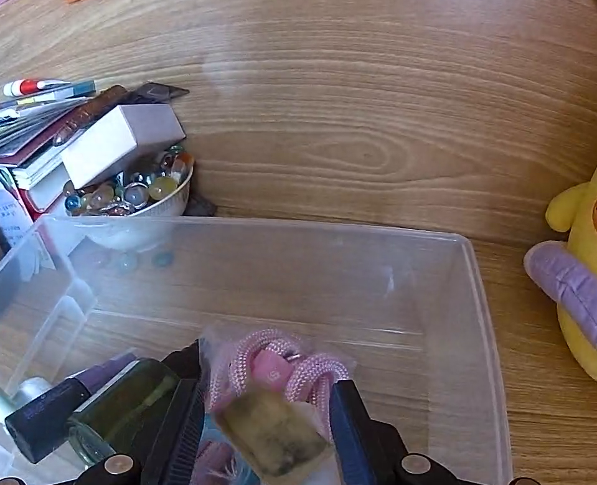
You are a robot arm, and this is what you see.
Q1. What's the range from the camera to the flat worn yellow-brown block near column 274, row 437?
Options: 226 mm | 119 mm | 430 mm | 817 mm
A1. 119 mm

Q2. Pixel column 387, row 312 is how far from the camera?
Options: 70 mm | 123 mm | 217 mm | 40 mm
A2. 217 mm

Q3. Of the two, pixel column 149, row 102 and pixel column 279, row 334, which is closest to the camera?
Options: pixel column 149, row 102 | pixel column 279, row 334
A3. pixel column 279, row 334

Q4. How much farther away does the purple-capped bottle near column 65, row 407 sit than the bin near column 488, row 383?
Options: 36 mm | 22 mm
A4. 22 mm

